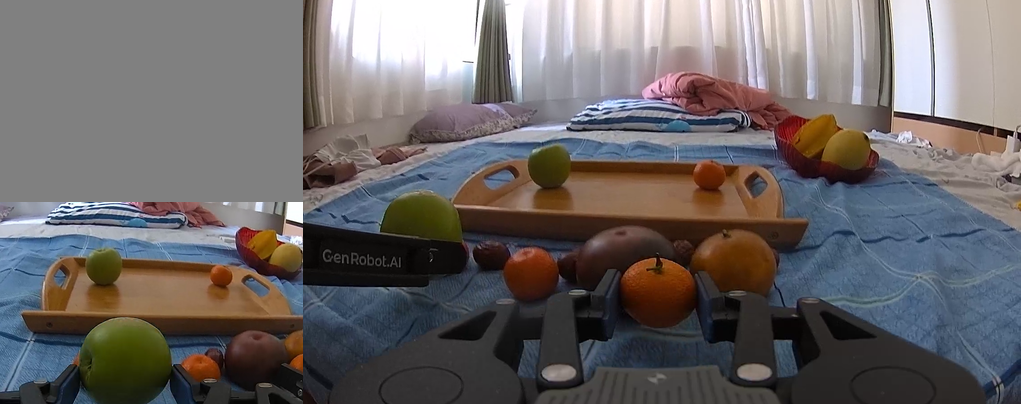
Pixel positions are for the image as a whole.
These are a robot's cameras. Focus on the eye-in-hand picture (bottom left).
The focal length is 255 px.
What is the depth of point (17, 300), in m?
0.330
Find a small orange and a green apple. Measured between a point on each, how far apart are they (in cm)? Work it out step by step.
Small orange: pixel (221, 275), depth ≈ 42.5 cm
Green apple: pixel (125, 362), depth ≈ 12.8 cm
Gap in the image plane ≈ 18.8 cm
Depth gap = 42.5 - 12.8 = 29.7 cm
Straight-line distance = sqrt(gap in the image plane^2 + depth gap^2) = sqrt(18.8^2 + 29.7^2) = 35.2 cm
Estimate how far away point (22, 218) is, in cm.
154.1
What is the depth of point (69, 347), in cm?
25.5
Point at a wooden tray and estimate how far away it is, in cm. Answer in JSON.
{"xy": [162, 294], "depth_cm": 38.6}
